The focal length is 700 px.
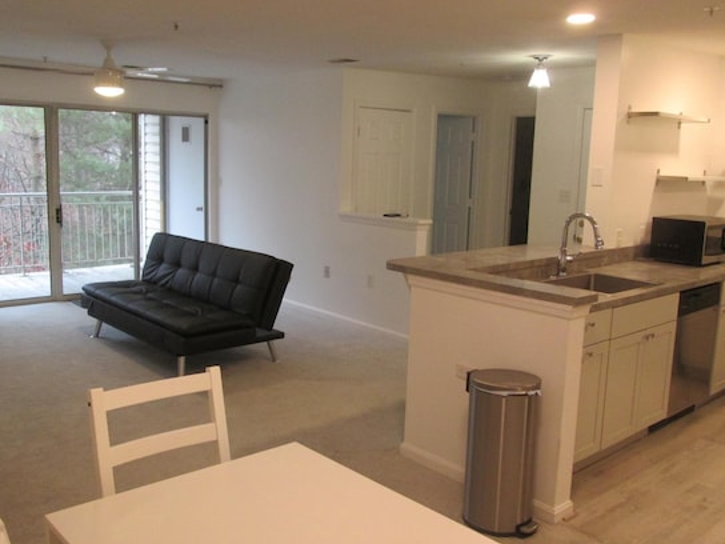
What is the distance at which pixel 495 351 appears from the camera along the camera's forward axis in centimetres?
325

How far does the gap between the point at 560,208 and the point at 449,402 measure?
3.34 meters

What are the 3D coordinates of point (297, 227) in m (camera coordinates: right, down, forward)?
(-0.65, -0.45, 7.06)

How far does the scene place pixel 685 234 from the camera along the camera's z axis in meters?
4.73

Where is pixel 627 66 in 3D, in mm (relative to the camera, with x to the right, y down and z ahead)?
(1681, -1310, 4526)

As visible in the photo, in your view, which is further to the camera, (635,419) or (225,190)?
(225,190)

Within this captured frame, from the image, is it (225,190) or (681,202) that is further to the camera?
(225,190)

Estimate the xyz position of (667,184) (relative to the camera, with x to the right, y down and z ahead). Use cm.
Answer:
(220, -63, 516)

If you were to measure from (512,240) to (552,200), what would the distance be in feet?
5.08

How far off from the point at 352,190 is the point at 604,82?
264 centimetres

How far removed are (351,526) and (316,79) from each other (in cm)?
560

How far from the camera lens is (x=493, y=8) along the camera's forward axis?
12.1 ft

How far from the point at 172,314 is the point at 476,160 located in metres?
3.95

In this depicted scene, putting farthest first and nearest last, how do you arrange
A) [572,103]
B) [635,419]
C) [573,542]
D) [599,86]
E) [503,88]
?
[503,88], [572,103], [599,86], [635,419], [573,542]

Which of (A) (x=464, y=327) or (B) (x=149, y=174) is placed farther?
(B) (x=149, y=174)

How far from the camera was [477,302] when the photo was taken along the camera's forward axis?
331cm

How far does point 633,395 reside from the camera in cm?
376

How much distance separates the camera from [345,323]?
6513 millimetres

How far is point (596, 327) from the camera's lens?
3341mm

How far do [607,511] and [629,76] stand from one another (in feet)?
9.06

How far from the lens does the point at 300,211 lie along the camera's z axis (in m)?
7.00

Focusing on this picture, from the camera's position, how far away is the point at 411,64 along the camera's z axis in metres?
6.07

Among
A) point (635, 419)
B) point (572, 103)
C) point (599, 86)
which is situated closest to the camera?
point (635, 419)
